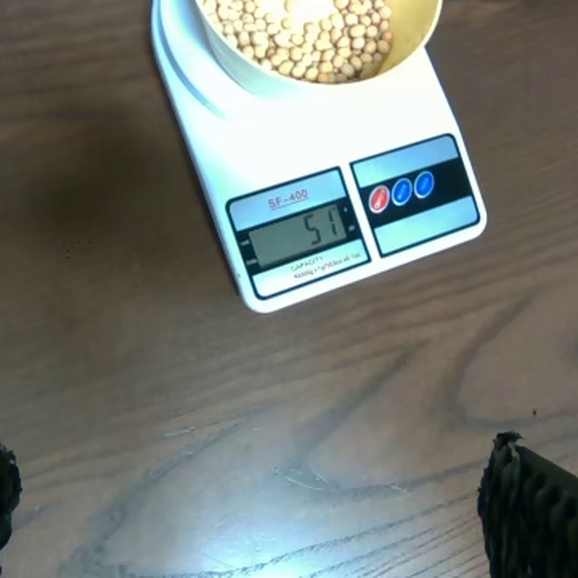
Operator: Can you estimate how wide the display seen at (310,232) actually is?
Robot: 2.0 cm
